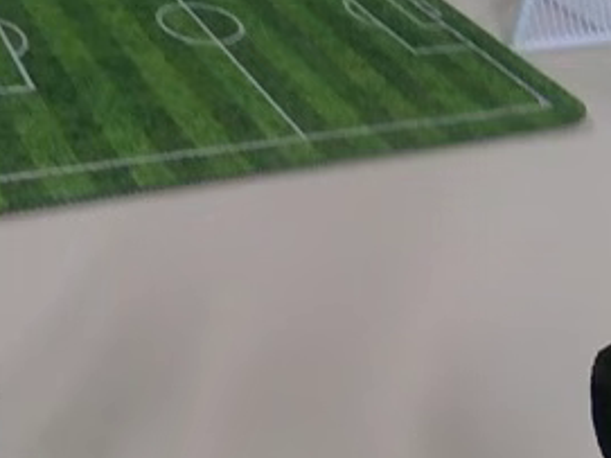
### Distance of the surface at [122, 34] from the lens, in inches? No need to be exact.
~13 inches.

### The surface at [296, 244] vs the surface at [280, 25]: is the first one nearer the camera?
Yes.

### From the camera, how far is the surface at [325, 57], in inches? No need to be exact.
~13 inches.

### does the surface at [111, 238] sit closer to the lens than the surface at [512, 163] does
Yes.

